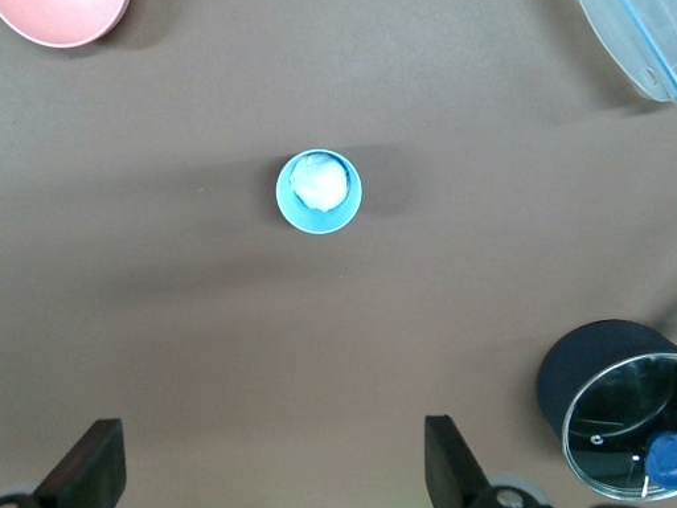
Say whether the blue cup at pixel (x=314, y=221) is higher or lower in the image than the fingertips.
Higher.

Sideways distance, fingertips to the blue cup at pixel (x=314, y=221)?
Right 2 centimetres.

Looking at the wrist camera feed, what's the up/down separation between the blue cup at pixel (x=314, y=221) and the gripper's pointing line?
Up 3 centimetres.

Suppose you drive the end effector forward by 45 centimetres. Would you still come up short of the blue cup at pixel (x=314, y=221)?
No.

